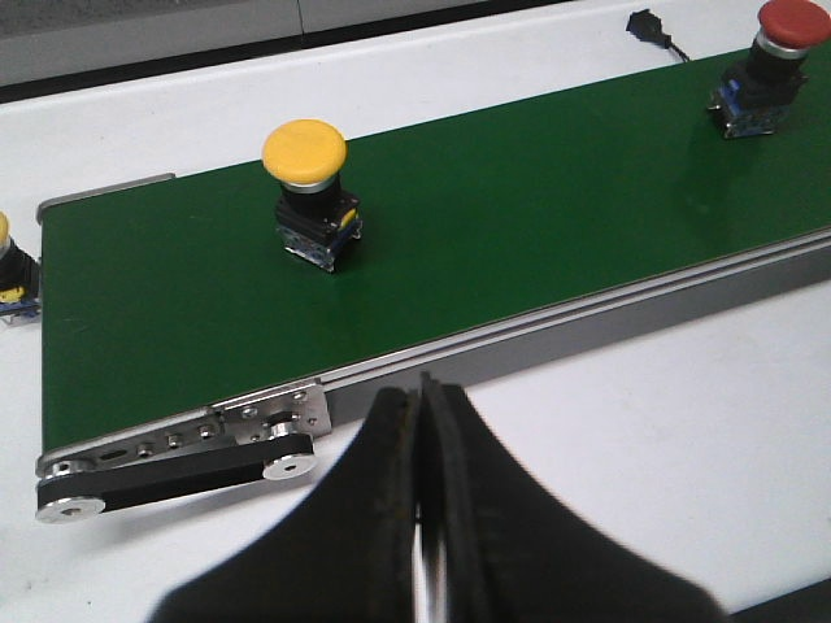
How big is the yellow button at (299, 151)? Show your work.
Actual span ≈ 3.7 cm
Edges: (262, 151), (346, 151)
Span in the image = 346 − 262 = 84 px
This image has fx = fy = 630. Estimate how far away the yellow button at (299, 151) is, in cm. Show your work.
Depth = focal length × actual span / span in the image = 630 × 3.7 / 84 = 27.8 cm
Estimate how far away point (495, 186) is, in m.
0.373
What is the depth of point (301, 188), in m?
0.290
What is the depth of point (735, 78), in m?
0.372
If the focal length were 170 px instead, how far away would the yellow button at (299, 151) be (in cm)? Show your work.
Depth = focal length × actual span / span in the image = 170 × 3.7 / 84 = 7.5 cm
